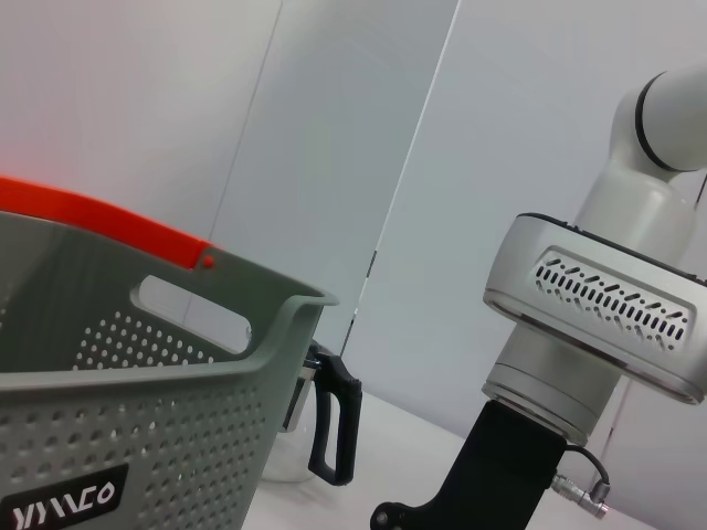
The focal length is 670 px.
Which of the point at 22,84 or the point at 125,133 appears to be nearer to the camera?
the point at 22,84

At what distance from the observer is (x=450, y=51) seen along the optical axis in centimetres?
99.5

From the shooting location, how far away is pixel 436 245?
0.987 m

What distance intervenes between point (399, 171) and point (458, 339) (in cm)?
26.4

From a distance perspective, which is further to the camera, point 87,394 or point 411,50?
point 411,50

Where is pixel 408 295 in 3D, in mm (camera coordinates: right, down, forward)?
(92, 38, 1000)

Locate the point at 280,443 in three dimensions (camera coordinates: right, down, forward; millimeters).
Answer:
(-61, 161, 622)

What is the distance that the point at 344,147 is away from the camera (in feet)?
2.777

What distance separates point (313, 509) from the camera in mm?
572

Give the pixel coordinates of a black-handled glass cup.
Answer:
(322, 424)

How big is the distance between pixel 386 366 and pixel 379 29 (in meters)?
0.476

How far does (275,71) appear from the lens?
686mm

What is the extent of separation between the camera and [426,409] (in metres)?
0.980

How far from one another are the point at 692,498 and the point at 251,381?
2.363ft

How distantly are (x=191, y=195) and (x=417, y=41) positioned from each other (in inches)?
17.22

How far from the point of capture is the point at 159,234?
0.494 m

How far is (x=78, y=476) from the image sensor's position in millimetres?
263
